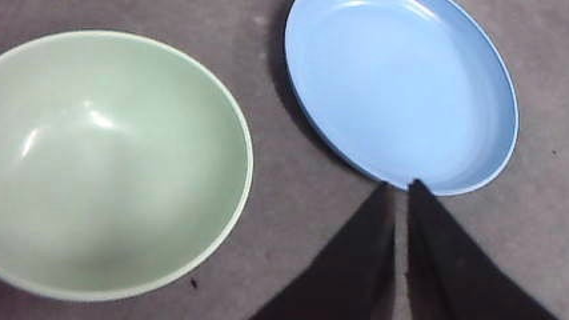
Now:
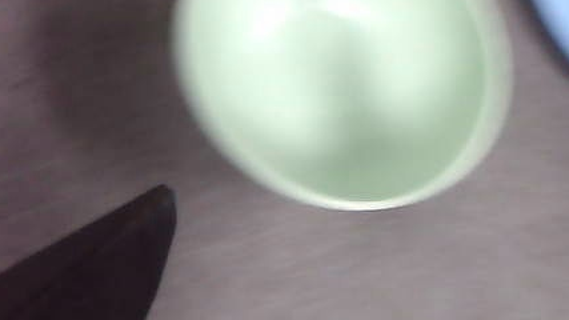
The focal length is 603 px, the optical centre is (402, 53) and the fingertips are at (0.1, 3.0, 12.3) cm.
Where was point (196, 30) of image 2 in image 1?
out of view
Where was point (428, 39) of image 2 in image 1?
[194, 143]
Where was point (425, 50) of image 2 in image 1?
[192, 153]
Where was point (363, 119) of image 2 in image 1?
[128, 221]
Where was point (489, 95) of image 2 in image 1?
[249, 182]
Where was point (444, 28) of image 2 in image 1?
[209, 132]
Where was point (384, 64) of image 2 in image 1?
[151, 170]
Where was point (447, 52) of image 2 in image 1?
[212, 152]
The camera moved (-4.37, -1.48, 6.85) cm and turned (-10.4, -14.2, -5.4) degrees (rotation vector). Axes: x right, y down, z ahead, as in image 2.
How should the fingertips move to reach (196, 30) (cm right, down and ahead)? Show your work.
Match in image 1: out of view, so can't triangulate
Estimated depth ~ 24.4 cm
Right of the camera = (x - centre x) * depth / focal length = (196 - 402) * 24.4 / 603 = -8.3 cm
Down from the camera = (y - centre y) * depth / focal length = (30 - 53) * 24.4 / 603 = -0.9 cm
From the fingertips = (right, down, depth) - fingertips = (-8.3, -0.9, 24.4) - (0.1, 3.0, 12.3) = (-8.4, -3.9, 12.1) cm
If I closed now, would that point be between the fingertips? no
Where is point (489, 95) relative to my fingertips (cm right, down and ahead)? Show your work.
Match in image 1: (249, 182)
Lens distortion: small
With the camera's turn undone = (249, 182) rotated by (10.4, 14.2, 5.4) degrees = (398, 61)
Parallax in x = 398 - 489 = -91 px
Pixels from centre = 398 - 402 = -4 px
Depth = (focal length * move right - pixels from centre * move ahead) / parallax = (603 * (-4.37) - (-4) * 6.85) / (-91) = (-2635.11 - (-27.4)) / (-91) = -2607.71 / (-91) = 28.7 cm
Right of the camera = (x - centre x) * depth / focal length = (489 - 402) * 28.7 / 603 = 4.1 cm
Down from the camera = (y - centre y) * depth / focal length = (95 - 53) * 28.7 / 603 = 2.0 cm
From the fingertips = (right, down, depth) - fingertips = (4.1, 2.0, 28.7) - (0.1, 3.0, 12.3) = (4.0, -1.0, 16.4) cm
If I closed now, would that point be between the fingertips? no
